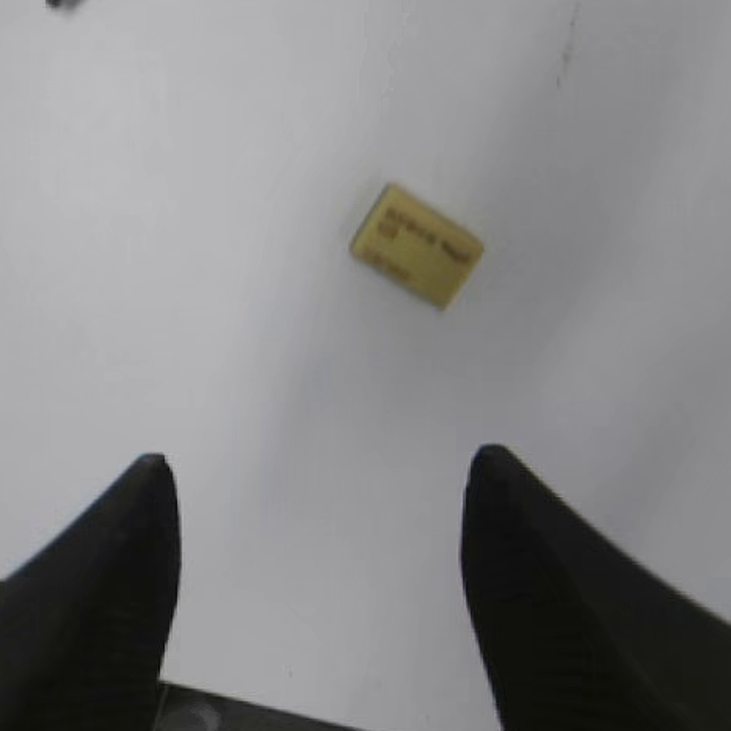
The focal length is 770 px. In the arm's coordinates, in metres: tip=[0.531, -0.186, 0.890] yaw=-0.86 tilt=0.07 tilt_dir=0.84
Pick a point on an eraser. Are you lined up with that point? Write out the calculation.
Eraser: pixel (416, 245)
Going straight down, the gripper lands at: (322, 298)
Offset right in the image ≈ 0.026 m
Offset up in the image ≈ 0.018 m
Image right, in the arm's axes = (cos(yaw), sin(yaw)) = (cos(-0.86), sin(-0.86)) = (0.652, -0.758)
Image up, in the arm's axes = (-sin(yaw), cos(yaw)) = (0.758, 0.652)
Move = offset right × image right + offset up × image up = 0.026 × (0.652, -0.758) + 0.018 × (0.758, 0.652) = (0.031, -0.008) m
Target = tip + move = (0.531, -0.186) + (0.031, -0.008) = (0.562, -0.194) m
Length of the move = √(0.031² + (-0.008)²) = 0.032 m
Lined up (within 0.02 m)? 0.032 ≥ 0.02, so no
